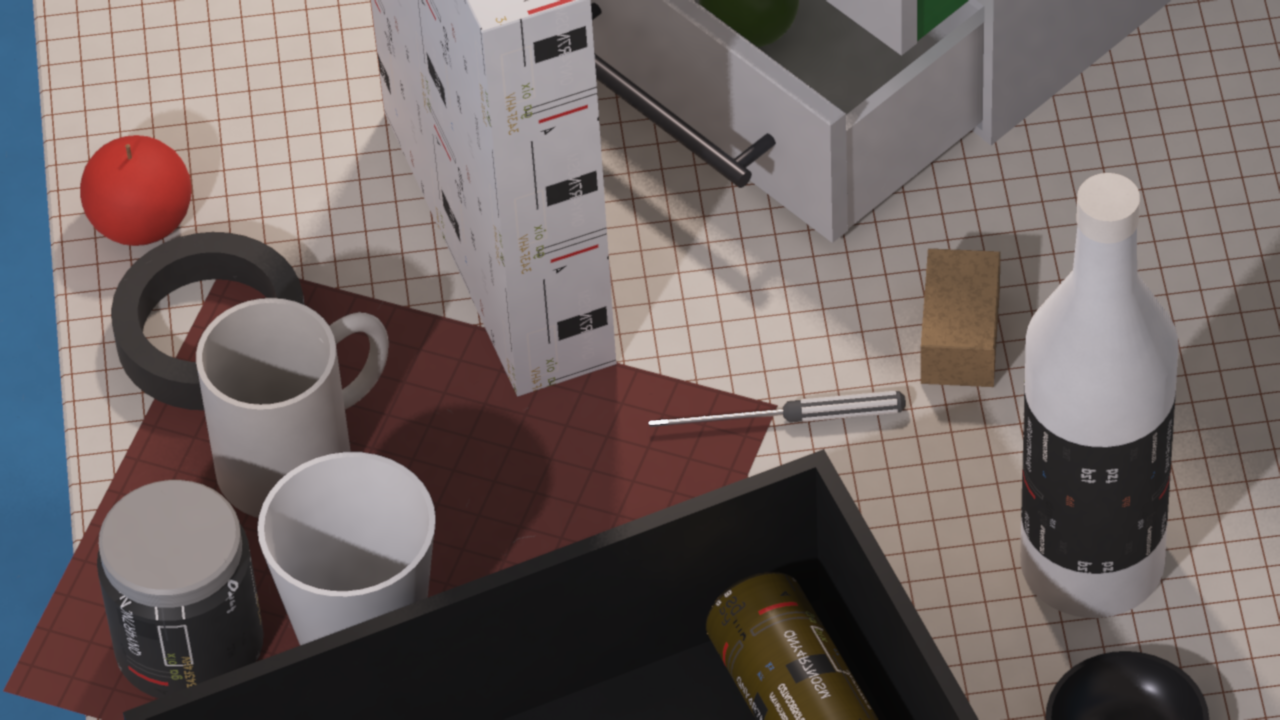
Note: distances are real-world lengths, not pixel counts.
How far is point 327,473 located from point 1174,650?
44.8cm

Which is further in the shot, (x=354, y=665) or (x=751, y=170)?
(x=751, y=170)

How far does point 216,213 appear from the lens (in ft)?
9.905

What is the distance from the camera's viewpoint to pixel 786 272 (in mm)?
2977

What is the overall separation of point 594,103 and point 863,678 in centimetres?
32.9

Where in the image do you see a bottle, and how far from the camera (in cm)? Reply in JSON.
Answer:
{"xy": [1098, 420], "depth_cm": 269.3}

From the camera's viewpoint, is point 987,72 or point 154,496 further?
point 987,72

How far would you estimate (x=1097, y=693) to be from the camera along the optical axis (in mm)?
2792

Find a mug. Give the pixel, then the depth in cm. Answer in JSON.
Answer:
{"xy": [278, 392], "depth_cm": 291.4}

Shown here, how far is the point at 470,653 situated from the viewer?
9.004ft

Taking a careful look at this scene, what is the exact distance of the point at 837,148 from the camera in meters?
2.918

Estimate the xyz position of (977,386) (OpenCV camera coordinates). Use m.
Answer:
(0.182, 0.014, 2.923)

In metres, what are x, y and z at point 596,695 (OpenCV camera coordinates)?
(-0.023, 0.174, 2.809)

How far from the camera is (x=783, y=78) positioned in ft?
9.574

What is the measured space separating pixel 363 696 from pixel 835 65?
1.727ft

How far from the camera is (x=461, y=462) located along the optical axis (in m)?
2.907

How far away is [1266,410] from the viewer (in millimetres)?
2907

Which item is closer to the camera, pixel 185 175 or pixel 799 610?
pixel 799 610

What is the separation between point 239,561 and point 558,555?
171 mm
